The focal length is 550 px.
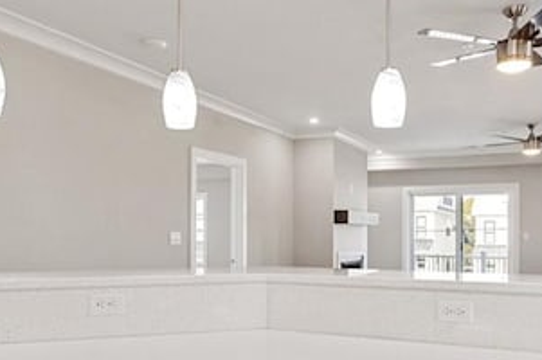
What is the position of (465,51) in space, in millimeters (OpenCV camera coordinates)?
(1428, -932, 4023)

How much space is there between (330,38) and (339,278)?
2.31 metres

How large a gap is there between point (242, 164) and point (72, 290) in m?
4.31

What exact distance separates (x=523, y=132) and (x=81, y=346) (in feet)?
22.2

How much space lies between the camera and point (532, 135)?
6.20 metres

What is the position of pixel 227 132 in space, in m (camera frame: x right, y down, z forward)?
(-0.44, -0.49, 5.98)

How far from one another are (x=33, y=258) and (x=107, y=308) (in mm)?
2078

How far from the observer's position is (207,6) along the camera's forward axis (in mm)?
3414

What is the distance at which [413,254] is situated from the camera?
939cm

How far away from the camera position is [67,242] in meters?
4.07

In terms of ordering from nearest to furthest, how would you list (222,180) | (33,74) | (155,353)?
(155,353), (33,74), (222,180)

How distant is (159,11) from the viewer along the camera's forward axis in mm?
3542

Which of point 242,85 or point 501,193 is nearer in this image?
point 242,85

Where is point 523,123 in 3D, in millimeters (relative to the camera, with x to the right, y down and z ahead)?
(3065, -680, 6555)

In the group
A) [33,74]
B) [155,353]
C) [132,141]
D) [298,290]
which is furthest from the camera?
[132,141]

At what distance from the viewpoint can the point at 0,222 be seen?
143 inches

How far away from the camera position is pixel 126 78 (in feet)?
15.4

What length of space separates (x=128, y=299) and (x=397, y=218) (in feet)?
26.1

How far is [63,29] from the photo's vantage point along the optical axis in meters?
3.91

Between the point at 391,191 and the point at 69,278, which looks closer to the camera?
the point at 69,278

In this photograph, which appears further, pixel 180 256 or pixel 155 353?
pixel 180 256

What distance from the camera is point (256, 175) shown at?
6.53m

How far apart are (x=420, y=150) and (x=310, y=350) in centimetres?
740
